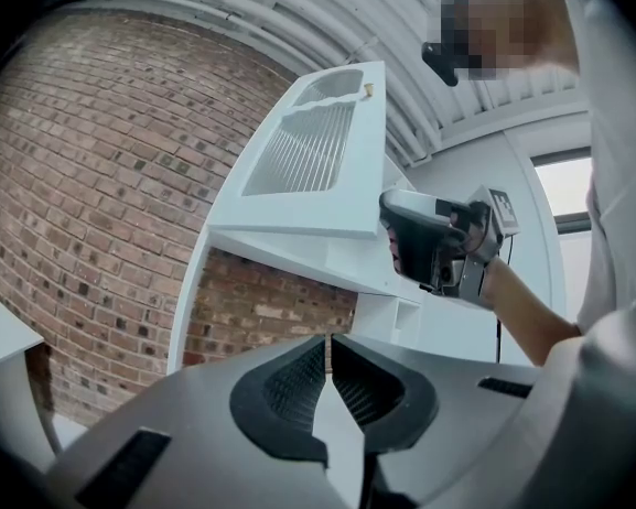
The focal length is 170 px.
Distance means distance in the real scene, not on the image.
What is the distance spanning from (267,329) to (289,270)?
0.268 m

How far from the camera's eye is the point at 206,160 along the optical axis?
1.788 feet

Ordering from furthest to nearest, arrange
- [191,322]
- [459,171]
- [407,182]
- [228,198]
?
1. [459,171]
2. [407,182]
3. [191,322]
4. [228,198]

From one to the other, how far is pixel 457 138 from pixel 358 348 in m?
1.890

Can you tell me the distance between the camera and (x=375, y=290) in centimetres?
61.2

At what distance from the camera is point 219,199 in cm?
29.6

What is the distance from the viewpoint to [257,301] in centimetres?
62.7

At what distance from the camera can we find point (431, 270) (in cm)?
18.7

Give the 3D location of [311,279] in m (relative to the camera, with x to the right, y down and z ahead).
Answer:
(-0.031, 0.116, 0.773)

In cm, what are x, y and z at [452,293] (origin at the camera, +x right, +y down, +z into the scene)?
(15.1, 4.4, 15.2)

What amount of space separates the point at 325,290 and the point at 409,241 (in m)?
0.662

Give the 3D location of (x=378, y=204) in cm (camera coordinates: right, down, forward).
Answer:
(6.6, -5.6, 17.2)

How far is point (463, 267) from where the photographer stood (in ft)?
0.464

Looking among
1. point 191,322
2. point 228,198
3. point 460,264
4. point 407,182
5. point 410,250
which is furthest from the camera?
point 407,182

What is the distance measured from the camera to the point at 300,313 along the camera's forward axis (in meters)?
0.732

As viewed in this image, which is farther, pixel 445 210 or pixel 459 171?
pixel 459 171

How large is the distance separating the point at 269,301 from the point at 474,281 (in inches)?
25.86

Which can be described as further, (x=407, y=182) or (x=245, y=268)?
(x=407, y=182)

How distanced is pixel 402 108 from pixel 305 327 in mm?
1807

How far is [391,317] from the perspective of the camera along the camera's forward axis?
0.635m

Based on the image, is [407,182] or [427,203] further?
[407,182]

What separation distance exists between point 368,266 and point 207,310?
0.723m

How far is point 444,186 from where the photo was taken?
1.186 meters
